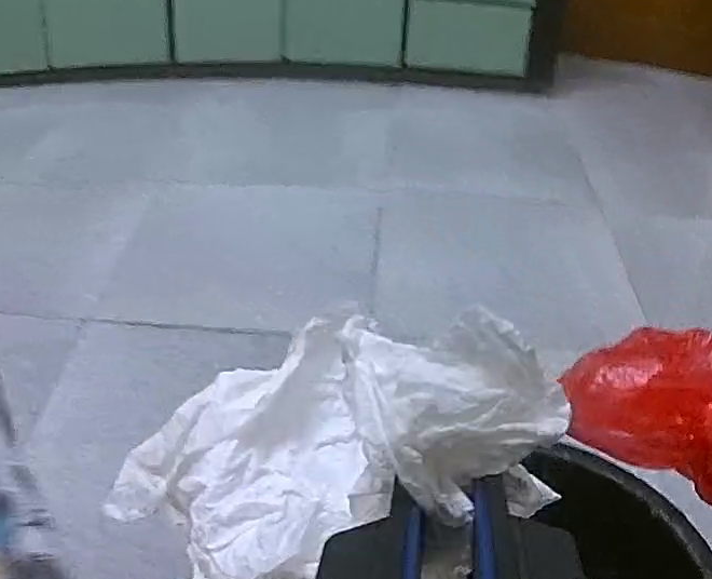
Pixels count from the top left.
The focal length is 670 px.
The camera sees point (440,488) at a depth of 119 millimeters.
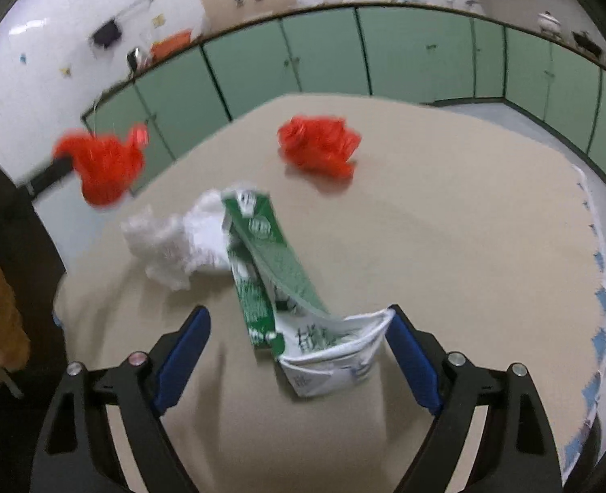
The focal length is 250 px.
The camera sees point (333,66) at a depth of 1147 millimeters.
